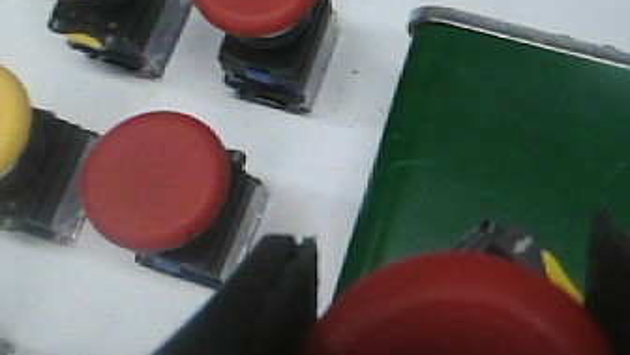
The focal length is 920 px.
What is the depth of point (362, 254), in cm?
24.7
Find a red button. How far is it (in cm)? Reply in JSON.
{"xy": [156, 173], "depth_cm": 24.5}
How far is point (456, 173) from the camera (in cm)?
25.2
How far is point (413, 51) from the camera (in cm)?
26.9
